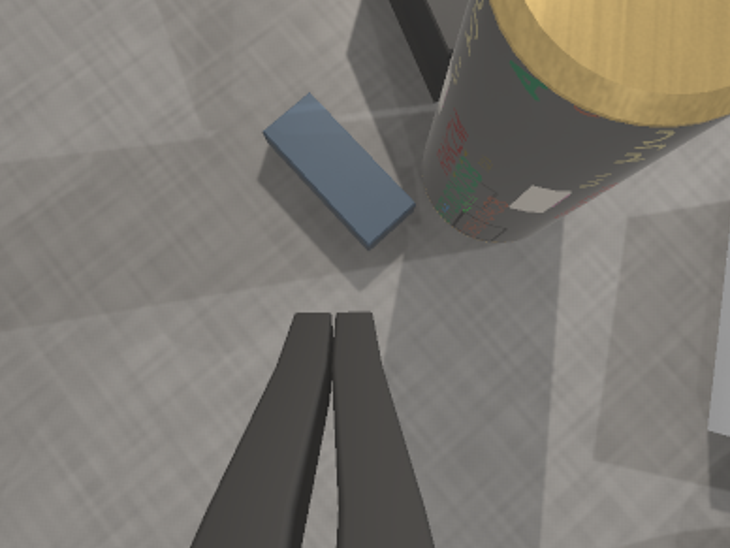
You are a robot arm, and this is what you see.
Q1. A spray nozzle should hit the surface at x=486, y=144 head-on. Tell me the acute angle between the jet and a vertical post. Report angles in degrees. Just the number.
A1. 90

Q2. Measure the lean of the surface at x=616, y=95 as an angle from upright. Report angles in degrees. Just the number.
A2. 46

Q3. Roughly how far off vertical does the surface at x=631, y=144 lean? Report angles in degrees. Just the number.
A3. 0

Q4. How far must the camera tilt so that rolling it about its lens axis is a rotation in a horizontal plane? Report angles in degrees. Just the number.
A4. 7

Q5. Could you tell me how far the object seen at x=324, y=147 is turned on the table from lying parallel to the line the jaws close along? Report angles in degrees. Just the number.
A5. 48

